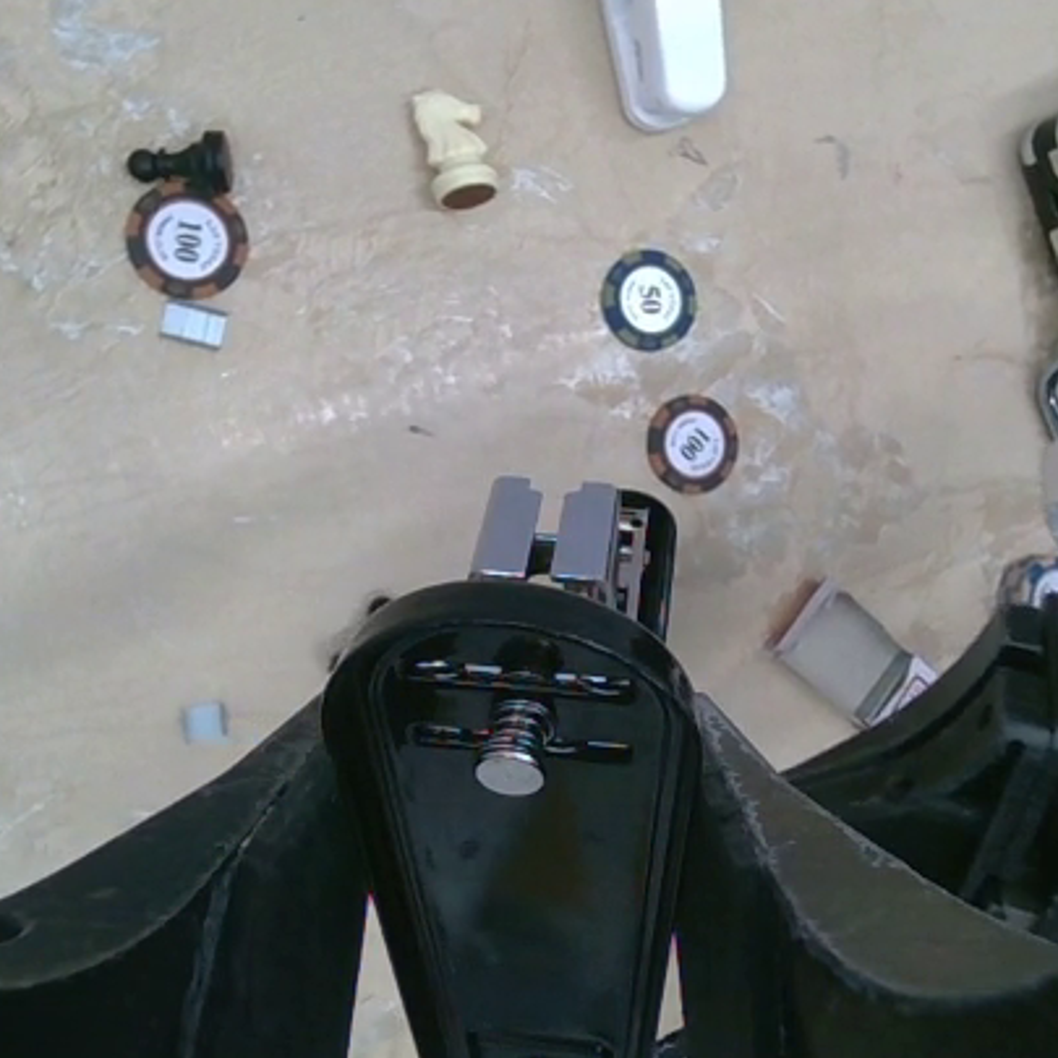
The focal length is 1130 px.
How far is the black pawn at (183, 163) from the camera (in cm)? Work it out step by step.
Physical size ≈ 3.4 cm
Edge pixels: (129, 163), (231, 163)
Size in pixels = 231 − 129 = 102 px
Depth = focal length × physical size ÷ size in pixels = 1130 × 3.4 ÷ 102 = 37.7 cm
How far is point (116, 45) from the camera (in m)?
0.372
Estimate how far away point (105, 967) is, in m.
0.061
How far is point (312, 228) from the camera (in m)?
0.397
